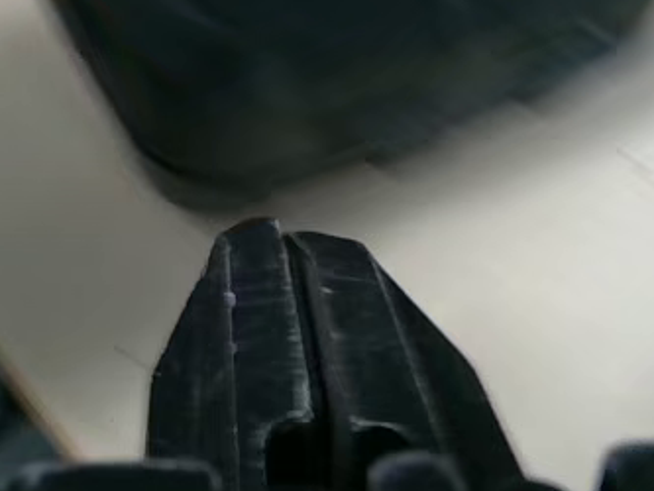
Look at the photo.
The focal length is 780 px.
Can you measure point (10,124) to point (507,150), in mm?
136 millimetres
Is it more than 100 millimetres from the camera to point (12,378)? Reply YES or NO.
YES
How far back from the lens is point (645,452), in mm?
69 millimetres
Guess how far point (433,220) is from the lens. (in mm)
209 millimetres
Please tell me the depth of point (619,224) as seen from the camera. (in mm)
217 millimetres
